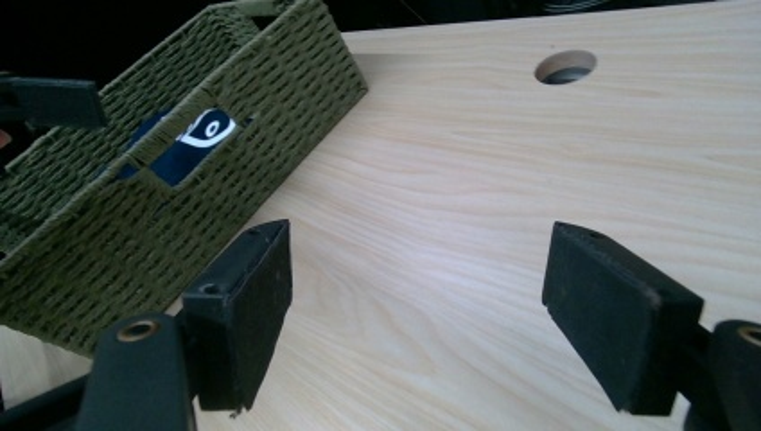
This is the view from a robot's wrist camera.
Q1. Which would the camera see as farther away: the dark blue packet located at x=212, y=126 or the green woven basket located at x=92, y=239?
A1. the dark blue packet

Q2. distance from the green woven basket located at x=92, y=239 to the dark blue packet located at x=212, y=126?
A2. about 7 in

